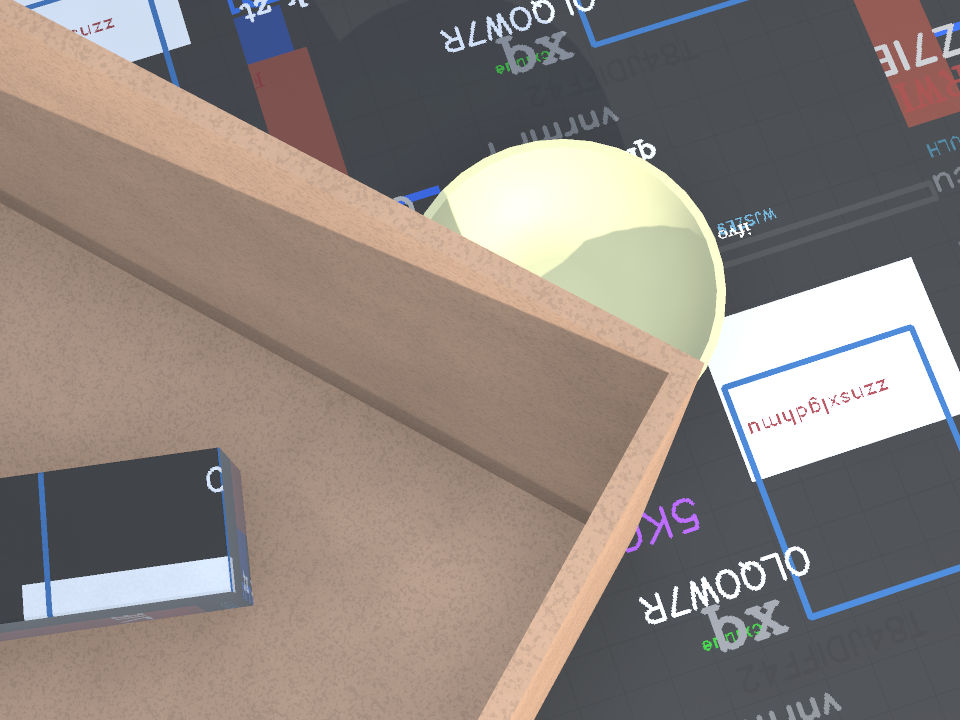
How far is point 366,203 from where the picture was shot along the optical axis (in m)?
0.331

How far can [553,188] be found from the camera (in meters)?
0.549

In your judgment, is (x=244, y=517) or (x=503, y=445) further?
(x=244, y=517)

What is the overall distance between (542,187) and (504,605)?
0.143m

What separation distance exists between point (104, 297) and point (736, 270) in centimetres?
22.2

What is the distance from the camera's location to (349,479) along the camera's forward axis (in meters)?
0.537

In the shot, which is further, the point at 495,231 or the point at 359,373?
the point at 495,231

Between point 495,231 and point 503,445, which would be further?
point 495,231

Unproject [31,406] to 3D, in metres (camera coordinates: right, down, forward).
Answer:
(-0.154, 0.016, 0.547)

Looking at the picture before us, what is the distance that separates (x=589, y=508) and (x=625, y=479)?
18.8cm

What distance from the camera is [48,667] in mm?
523

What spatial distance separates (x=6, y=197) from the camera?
550 mm

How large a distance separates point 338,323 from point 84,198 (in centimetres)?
9.3

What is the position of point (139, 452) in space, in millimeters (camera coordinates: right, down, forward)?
(-116, 32, 542)

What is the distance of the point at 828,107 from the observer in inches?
22.48

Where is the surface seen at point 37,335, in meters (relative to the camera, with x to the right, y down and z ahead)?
(-0.154, -0.009, 0.554)

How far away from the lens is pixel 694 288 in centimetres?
53.5

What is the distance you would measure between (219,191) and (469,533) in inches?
7.44

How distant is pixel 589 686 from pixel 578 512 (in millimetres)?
57

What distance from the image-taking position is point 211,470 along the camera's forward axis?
1.636 feet

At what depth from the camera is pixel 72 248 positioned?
1.844ft
